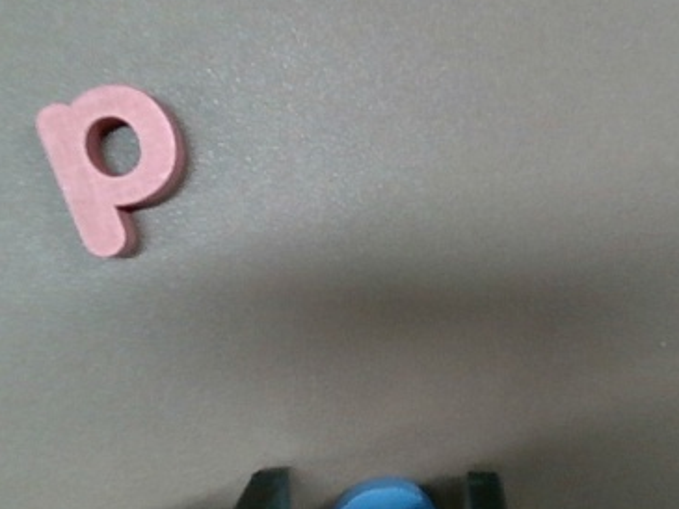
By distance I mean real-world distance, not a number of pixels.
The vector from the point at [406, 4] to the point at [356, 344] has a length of 7.4 centimeters.
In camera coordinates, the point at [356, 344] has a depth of 15.7 centimeters.
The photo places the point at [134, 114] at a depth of 14.8 centimeters.
